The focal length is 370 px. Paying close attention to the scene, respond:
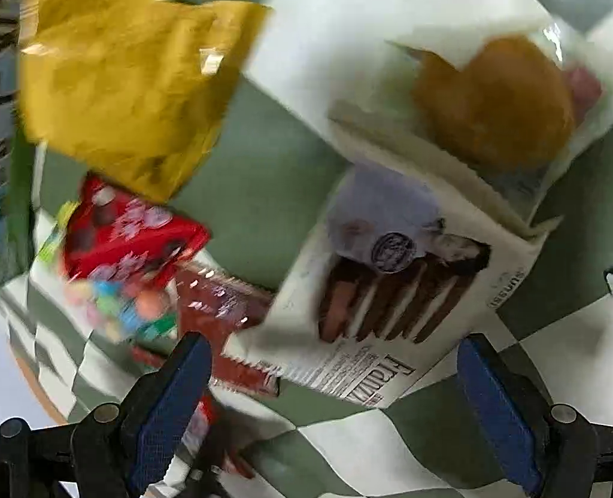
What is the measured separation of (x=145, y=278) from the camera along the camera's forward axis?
0.16 meters

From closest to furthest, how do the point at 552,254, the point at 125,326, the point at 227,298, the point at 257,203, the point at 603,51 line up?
1. the point at 603,51
2. the point at 552,254
3. the point at 257,203
4. the point at 227,298
5. the point at 125,326

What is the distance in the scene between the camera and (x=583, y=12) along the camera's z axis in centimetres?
5.6

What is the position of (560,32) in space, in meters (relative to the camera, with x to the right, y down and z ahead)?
(0.061, -0.053, 0.063)

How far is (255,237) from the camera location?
133mm

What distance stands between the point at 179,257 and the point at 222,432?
0.13 meters

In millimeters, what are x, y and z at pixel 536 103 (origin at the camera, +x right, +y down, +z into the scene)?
(53, -34, 68)

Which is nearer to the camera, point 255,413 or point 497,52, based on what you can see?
point 497,52

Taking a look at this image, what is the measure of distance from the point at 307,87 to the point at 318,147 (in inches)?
0.71

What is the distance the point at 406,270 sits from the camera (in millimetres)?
103

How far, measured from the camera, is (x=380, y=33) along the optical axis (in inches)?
3.21

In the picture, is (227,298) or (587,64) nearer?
(587,64)

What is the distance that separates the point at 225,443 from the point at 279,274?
13.8 centimetres

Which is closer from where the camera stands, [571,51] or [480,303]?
[571,51]

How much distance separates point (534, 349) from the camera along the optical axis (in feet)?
0.37

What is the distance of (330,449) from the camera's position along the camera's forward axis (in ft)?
0.63

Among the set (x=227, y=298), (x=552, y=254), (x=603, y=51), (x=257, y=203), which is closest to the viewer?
(x=603, y=51)

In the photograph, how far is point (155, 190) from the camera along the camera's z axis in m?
0.13

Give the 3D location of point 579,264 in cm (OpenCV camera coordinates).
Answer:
(8.4, 0.5, 9.1)

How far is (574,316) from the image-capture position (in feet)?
0.33

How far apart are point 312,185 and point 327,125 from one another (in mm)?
20

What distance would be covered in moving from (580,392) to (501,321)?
0.180 feet

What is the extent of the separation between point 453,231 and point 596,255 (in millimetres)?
50
